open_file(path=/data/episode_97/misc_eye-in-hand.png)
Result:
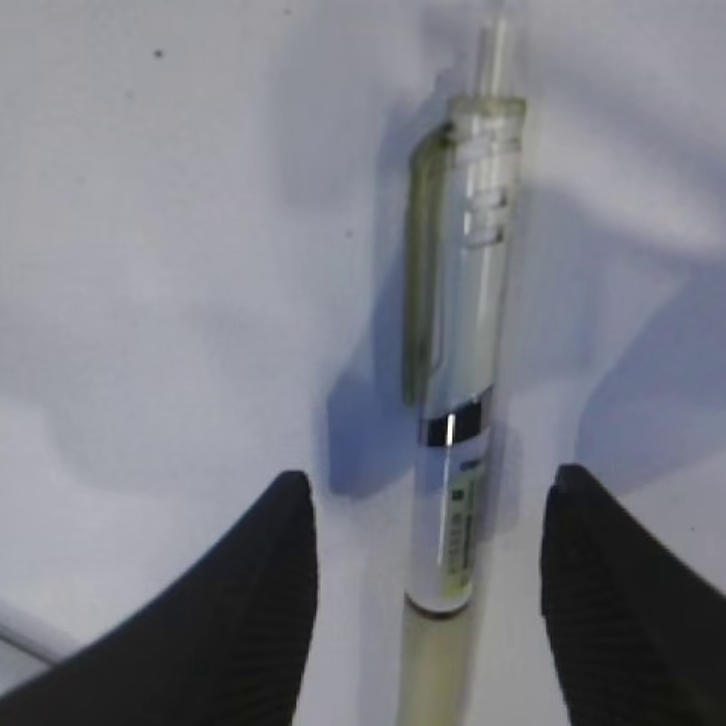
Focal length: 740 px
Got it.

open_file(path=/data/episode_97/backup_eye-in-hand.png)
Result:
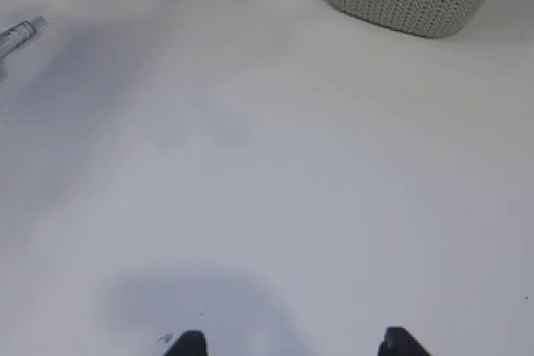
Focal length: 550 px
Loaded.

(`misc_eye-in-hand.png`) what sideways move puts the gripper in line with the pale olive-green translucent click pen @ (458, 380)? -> I'd say 5 millimetres to the right.
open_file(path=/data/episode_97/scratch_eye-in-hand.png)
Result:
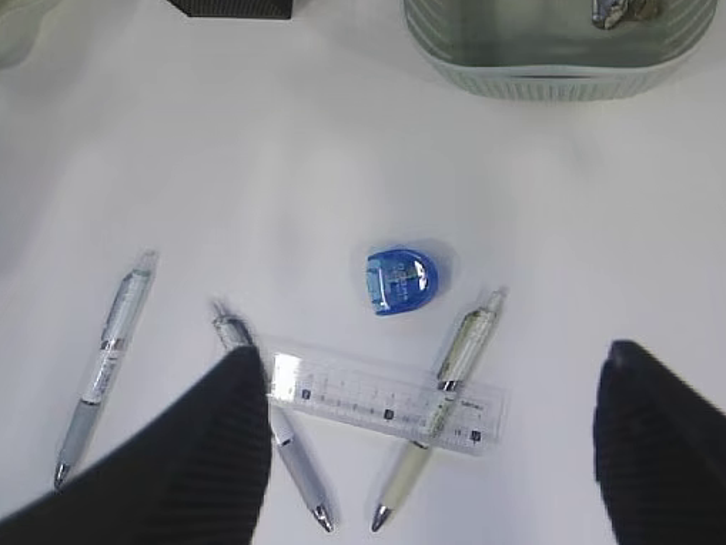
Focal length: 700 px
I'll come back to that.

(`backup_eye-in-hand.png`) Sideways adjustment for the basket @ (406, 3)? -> Roughly 94 millimetres to the right for the basket @ (406, 3).
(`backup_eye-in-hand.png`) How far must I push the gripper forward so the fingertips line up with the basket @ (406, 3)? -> It's 350 millimetres.
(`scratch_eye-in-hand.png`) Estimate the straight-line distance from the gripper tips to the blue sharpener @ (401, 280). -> Looks like 279 millimetres.
